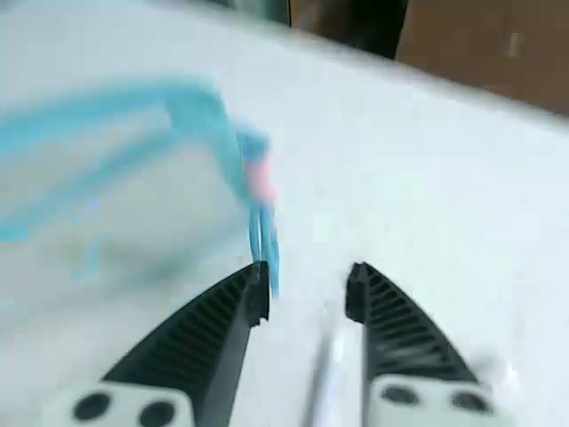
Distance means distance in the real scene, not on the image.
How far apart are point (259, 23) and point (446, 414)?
127.9 cm

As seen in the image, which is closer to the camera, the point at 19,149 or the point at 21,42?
the point at 19,149

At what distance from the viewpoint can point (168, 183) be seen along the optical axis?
1.194 ft

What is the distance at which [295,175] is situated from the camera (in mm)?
372

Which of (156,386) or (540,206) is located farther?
(540,206)

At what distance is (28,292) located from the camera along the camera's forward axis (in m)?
0.31

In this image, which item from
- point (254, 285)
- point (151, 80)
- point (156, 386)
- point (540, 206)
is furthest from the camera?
point (151, 80)

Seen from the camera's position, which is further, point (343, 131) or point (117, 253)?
point (343, 131)

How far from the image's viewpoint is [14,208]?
1.134 feet

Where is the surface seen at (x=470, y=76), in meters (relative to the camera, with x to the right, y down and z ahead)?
(0.579, -0.449, 1.312)

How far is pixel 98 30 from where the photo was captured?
518 mm

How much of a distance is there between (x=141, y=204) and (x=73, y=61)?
0.25 m

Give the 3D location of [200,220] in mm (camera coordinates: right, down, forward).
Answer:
(-79, 6, 342)

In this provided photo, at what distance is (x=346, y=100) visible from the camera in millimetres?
432

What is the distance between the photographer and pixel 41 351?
288 millimetres

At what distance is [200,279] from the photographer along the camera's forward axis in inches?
12.42

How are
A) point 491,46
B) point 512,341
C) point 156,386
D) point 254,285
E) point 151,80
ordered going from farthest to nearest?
point 491,46 → point 151,80 → point 512,341 → point 254,285 → point 156,386

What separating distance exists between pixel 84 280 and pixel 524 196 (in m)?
0.38

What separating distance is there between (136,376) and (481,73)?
1.44m

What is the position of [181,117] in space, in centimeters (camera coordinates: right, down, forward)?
(-11.4, -9.8, 41.1)

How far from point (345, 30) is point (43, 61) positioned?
1.40 meters

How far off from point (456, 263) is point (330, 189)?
12.3 cm

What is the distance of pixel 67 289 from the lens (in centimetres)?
30.8
